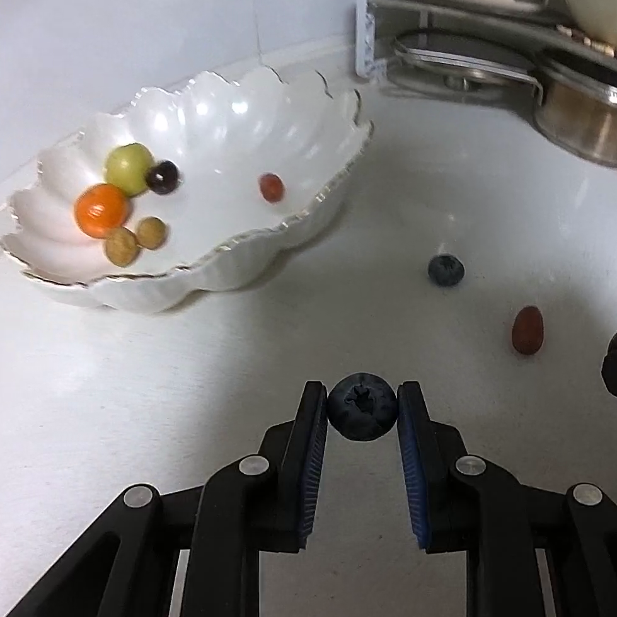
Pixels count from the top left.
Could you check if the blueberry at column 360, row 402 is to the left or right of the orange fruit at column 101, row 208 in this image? Right.
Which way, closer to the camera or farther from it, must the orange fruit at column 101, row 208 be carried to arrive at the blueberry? Closer.
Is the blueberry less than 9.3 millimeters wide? No.
